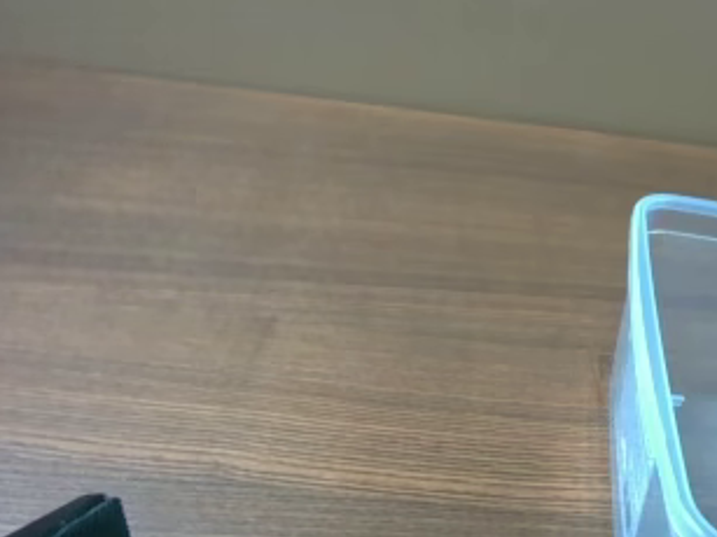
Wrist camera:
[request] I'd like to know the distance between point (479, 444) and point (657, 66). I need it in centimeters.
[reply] ~37.9 centimeters
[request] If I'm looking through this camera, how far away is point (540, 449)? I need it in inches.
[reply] Approximately 12.7 inches.
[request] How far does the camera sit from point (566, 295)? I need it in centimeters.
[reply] Somewhere near 41.4 centimeters.
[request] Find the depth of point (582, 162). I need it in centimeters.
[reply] Looks like 54.9 centimeters.
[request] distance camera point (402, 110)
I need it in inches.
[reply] About 23.8 inches from the camera.
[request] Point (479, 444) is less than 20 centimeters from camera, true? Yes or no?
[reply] no
